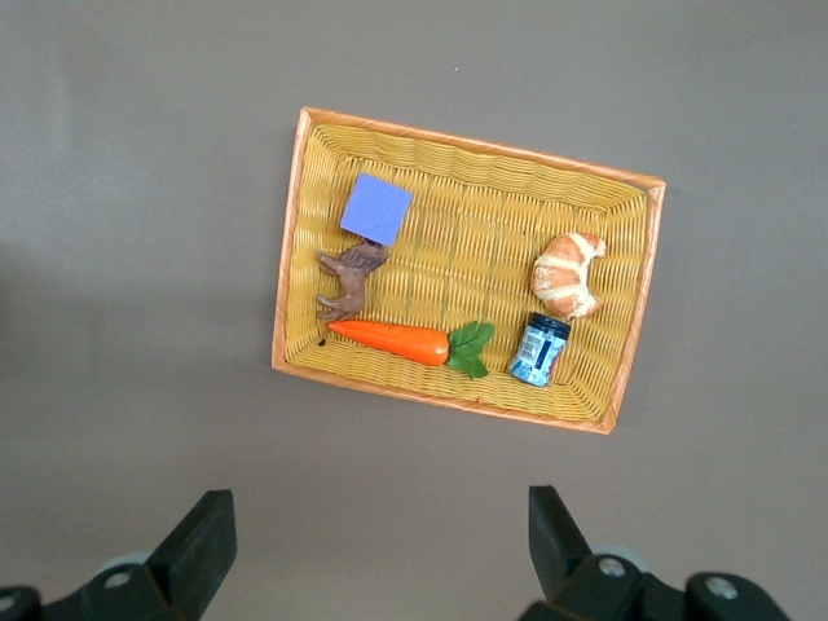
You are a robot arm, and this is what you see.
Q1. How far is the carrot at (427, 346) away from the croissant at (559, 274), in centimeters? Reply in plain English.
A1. Going straight from the carrot at (427, 346) to the croissant at (559, 274) covers 16.8 centimeters.

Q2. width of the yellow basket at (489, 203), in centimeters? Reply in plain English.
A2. The width of the yellow basket at (489, 203) is 39.3 centimeters.

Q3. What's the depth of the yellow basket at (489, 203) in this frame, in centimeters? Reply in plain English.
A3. From where the picture was taken, the yellow basket at (489, 203) is about 58.5 centimeters away.

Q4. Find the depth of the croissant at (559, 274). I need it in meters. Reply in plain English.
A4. The z-distance from the camera to the croissant at (559, 274) is 0.553 meters.

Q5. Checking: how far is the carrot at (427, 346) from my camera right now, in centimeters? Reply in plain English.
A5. From the lens, the carrot at (427, 346) is about 58.1 centimeters away.

